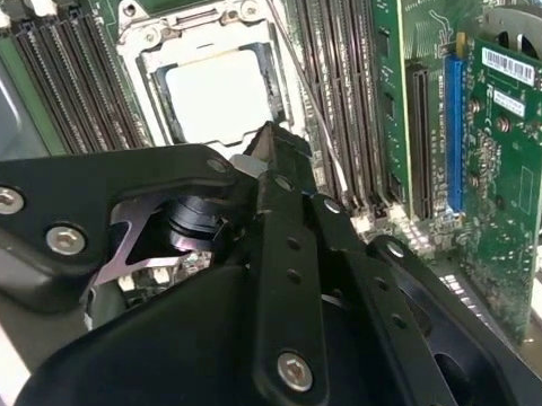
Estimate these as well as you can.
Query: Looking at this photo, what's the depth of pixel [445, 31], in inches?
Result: 8.4 inches
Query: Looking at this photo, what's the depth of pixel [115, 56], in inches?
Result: 7.8 inches
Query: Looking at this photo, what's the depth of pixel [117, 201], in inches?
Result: 3.4 inches
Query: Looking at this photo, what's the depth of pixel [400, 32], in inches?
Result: 7.0 inches
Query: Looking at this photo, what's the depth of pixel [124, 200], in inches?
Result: 3.5 inches
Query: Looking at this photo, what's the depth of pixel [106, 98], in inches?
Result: 8.2 inches
